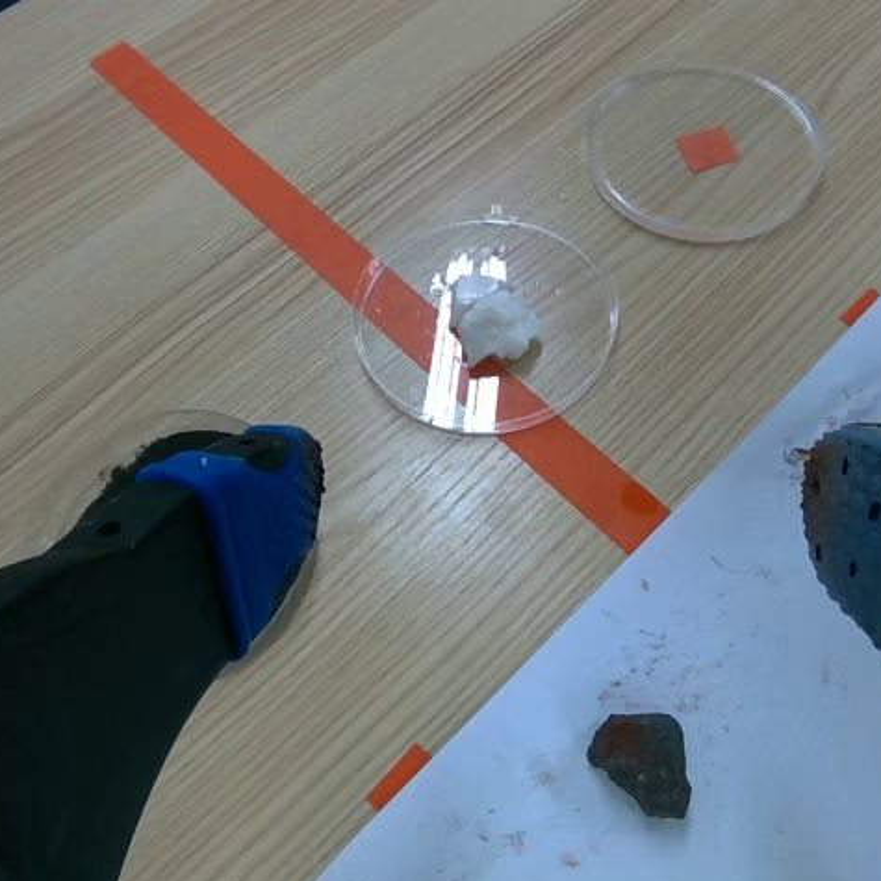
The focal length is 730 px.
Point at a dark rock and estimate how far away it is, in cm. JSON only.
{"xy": [640, 765], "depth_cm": 18.3}
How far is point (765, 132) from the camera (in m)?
0.291
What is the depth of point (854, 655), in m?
0.208
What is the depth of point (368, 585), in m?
0.223
